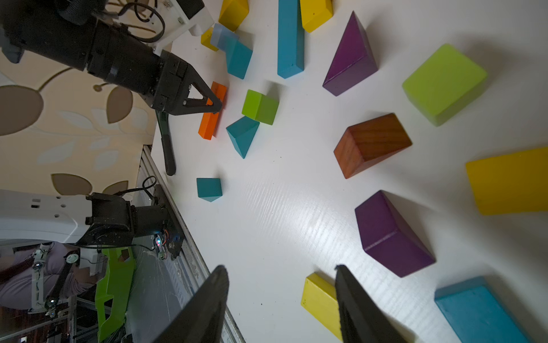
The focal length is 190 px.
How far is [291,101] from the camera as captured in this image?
224mm

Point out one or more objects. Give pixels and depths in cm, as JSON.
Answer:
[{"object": "yellow bar", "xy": [318, 299], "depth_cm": 17.7}]

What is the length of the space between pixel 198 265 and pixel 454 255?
14.70 inches

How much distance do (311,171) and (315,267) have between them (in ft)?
0.30

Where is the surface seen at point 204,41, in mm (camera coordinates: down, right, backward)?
(-198, -125, -323)

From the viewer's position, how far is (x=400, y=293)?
5.82 inches

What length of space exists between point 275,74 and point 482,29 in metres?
0.18

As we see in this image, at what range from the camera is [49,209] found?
0.33 meters

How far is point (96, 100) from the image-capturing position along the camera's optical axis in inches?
21.49

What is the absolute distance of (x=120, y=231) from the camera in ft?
1.31

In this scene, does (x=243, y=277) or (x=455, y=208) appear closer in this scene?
(x=455, y=208)

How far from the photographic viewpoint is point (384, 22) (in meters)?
0.16

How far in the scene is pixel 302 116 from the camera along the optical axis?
0.21m

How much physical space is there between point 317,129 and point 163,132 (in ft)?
1.49

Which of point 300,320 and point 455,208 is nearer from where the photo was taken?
point 455,208

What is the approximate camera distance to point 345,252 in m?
0.18

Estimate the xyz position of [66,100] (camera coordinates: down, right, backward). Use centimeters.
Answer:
(-16.7, -56.5, -51.0)

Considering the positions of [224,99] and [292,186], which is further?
[224,99]
